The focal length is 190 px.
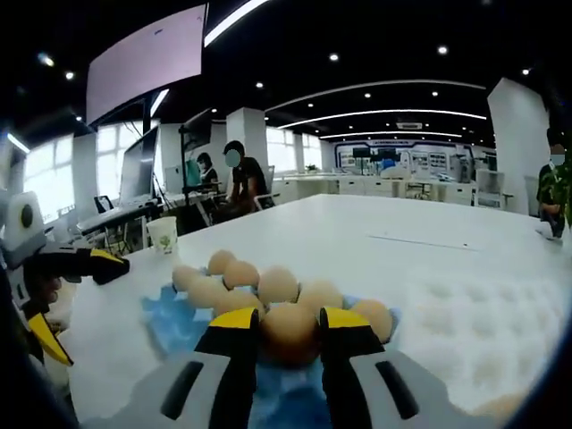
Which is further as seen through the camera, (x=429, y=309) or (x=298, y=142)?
(x=298, y=142)

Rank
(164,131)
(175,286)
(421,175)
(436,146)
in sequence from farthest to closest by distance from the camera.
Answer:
1. (436,146)
2. (164,131)
3. (421,175)
4. (175,286)

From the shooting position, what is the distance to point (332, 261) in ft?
0.99

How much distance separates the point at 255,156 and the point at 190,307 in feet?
14.82

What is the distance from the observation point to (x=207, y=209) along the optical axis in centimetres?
212.0

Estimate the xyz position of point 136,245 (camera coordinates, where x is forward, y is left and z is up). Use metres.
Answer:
(1.555, 1.670, -0.258)

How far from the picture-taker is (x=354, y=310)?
0.407ft

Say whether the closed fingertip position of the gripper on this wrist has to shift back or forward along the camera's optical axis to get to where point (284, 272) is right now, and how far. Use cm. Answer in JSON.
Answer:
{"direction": "forward", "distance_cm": 4.8}

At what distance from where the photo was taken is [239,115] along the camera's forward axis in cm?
389.0

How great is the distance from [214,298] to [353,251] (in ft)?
0.84

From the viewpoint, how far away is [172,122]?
374.1 centimetres

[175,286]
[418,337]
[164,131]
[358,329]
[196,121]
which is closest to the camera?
[358,329]

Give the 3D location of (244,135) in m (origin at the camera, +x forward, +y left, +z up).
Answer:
(3.931, 1.024, 1.982)

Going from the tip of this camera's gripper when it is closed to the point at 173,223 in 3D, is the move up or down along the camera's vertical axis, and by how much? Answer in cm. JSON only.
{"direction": "up", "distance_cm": 5.1}

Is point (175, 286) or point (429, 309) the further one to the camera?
point (175, 286)

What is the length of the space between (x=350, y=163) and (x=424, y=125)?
9.603 feet

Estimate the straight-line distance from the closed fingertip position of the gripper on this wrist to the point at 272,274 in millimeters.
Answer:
55

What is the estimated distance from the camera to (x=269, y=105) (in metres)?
4.11

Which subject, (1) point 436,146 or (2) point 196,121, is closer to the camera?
(2) point 196,121

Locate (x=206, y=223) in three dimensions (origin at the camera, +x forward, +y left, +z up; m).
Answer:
(2.064, 0.960, -0.025)

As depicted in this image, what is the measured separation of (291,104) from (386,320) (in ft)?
17.07

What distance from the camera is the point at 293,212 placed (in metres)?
0.68

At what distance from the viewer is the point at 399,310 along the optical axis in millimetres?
130

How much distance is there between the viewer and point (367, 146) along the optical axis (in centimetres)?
548.2

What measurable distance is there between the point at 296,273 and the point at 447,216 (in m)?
0.58

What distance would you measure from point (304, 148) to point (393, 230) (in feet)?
18.28

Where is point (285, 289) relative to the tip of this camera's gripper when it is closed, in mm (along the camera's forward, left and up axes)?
(36, 14, -6)
